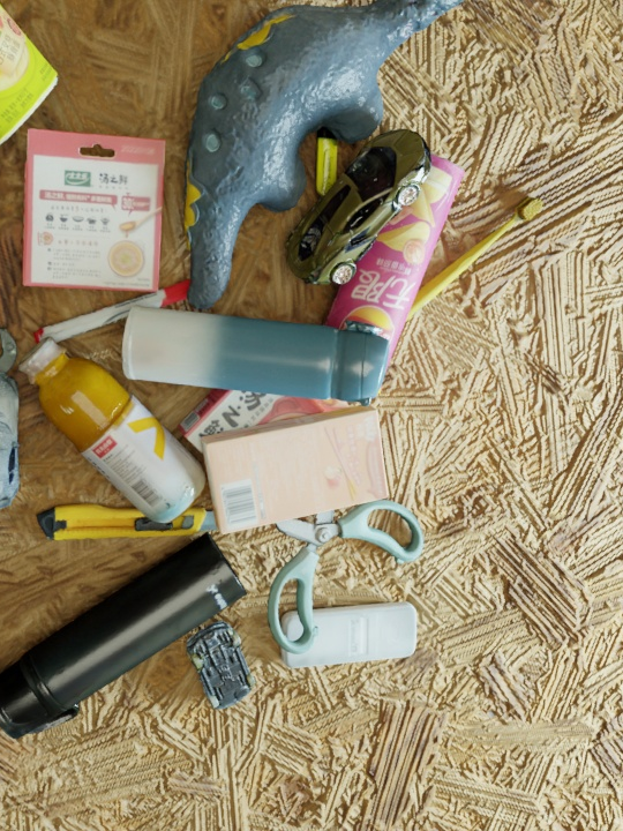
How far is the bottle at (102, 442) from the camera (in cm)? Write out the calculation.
Edge pixels: (31, 352), (190, 507)
True span across the view ≈ 19.2 cm
Span in pixels = √((190 - 31)² + (507 - 352)²) = 222 px
Focal length ≈ 1060 px
Depth = focal length × true span / span in pixels = 1060 × 19.2 / 222 = 91.7 cm
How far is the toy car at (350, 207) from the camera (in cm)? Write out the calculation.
Edge pixels: (419, 134), (301, 278)
True span across the view ≈ 15.9 cm
Span in pixels = √((419 - 301)² + (278 - 134)²) = 186 px
Depth = focal length × true span / span in pixels = 1060 × 15.9 / 186 = 90.6 cm
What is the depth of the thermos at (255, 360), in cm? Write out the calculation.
Edge pixels: (122, 340), (386, 367)
True span across the view ≈ 22.4 cm
Span in pixels = √((386 - 122)² + (367 - 340)²) = 265 px
Depth = focal length × true span / span in pixels = 1060 × 22.4 / 265 = 89.6 cm
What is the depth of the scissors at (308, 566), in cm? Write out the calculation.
Edge pixels: (368, 502), (368, 658)
True span across the view ≈ 14.7 cm
Span in pixels = 658 - 502 = 156 px
Depth = focal length × true span / span in pixels = 1060 × 14.7 / 156 = 99.9 cm
